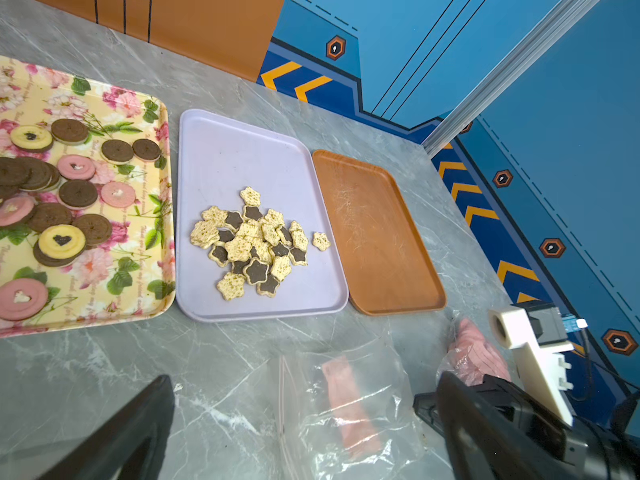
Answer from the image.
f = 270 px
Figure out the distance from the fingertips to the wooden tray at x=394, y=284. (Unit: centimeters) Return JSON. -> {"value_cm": 37.9}
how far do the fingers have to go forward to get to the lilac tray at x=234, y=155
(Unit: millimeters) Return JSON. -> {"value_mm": 361}
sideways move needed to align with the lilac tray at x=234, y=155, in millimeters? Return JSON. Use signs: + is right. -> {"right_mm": -113}
